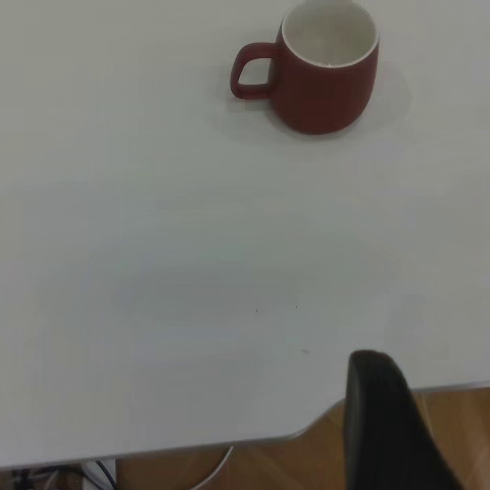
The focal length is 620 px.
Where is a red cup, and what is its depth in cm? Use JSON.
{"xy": [329, 70], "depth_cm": 48.6}
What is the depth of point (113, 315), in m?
0.482
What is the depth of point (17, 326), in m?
0.478
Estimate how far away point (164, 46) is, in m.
0.599
